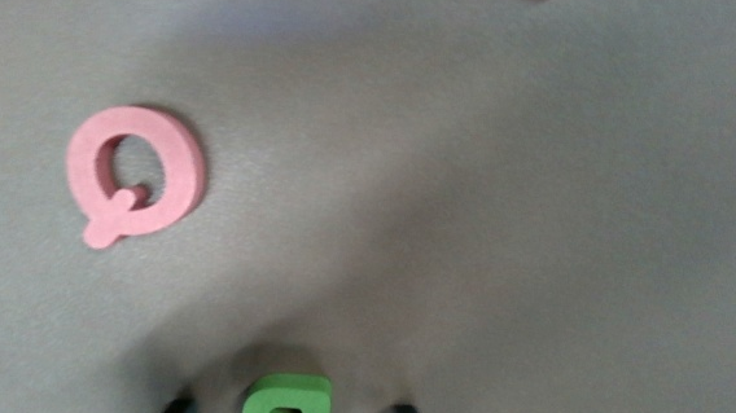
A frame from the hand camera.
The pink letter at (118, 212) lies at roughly 12.7 cm from the camera.
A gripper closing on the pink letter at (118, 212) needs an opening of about 3.4 cm.
